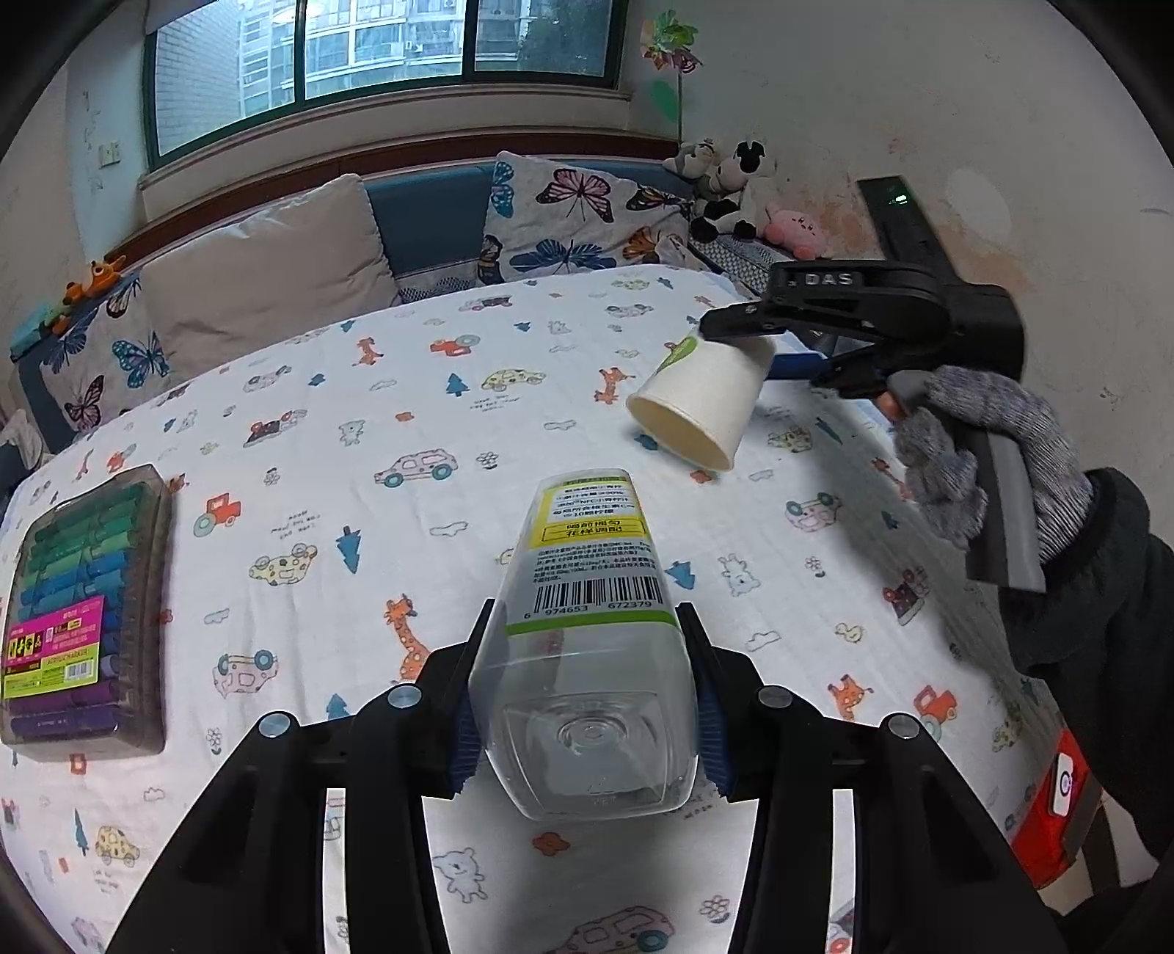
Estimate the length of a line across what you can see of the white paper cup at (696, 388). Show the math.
Real size: about 6.1 cm
Edges: (654, 372), (752, 409)
Size in pixels = sqrt((752 - 654)^2 + (409 - 372)^2) = 105 px
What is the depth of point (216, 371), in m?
0.346
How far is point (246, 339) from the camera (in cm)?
72.3
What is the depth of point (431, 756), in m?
0.063
